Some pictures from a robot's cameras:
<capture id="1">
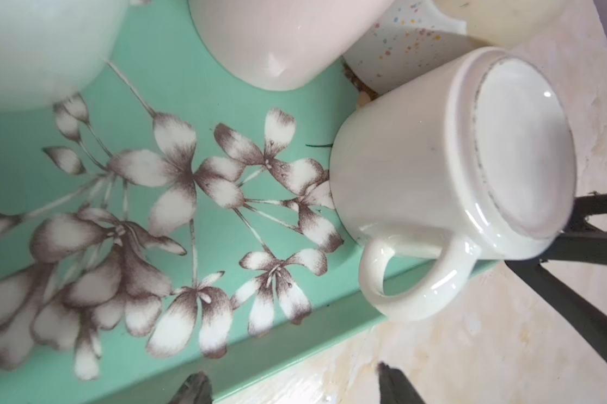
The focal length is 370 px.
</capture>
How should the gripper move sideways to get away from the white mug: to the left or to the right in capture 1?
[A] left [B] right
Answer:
A
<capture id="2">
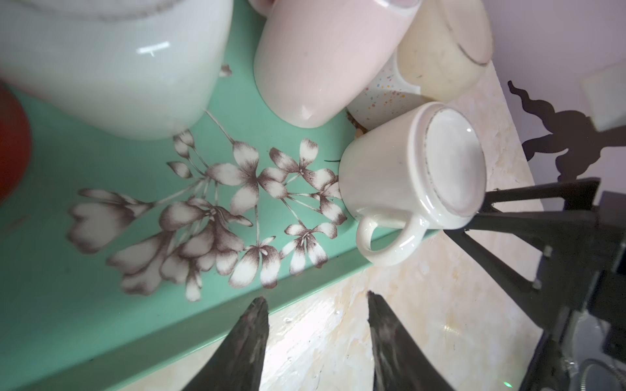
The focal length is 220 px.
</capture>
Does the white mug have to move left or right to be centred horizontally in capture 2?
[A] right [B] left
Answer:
B
